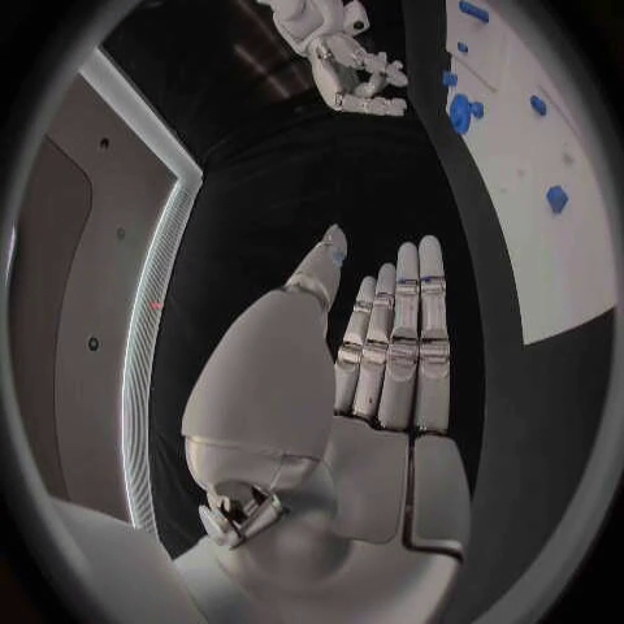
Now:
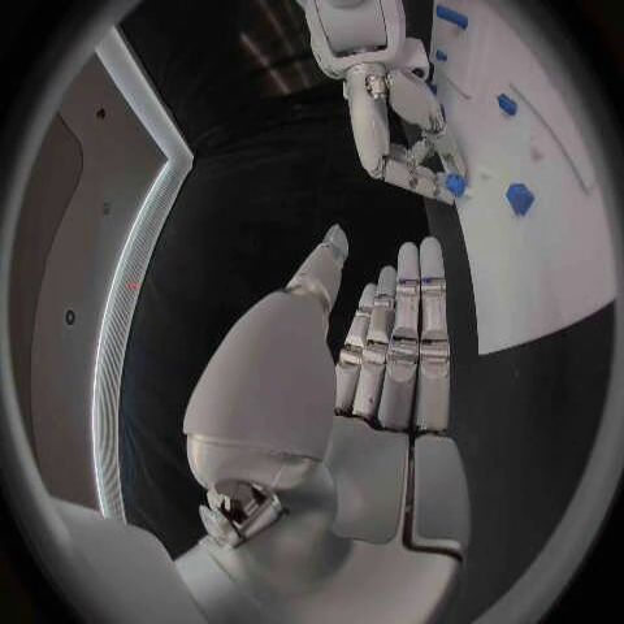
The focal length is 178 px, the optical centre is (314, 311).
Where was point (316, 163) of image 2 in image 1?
[328, 162]
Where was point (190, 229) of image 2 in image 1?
[206, 244]
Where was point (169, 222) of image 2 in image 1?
[184, 240]
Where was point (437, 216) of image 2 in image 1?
[469, 208]
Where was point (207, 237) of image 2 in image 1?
[224, 249]
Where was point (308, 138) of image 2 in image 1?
[316, 138]
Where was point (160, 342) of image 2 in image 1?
[184, 359]
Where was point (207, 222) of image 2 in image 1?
[223, 235]
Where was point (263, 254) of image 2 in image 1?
[283, 260]
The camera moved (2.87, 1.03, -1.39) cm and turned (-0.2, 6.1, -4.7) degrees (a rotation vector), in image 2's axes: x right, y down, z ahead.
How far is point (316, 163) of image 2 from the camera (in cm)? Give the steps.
In image 1: (328, 162)
Lens distortion: too large to triangulate
Estimated depth ≈ 94.1 cm
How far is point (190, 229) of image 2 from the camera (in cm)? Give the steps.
In image 1: (206, 244)
Lens distortion: too large to triangulate
Estimated depth ≈ 98.3 cm
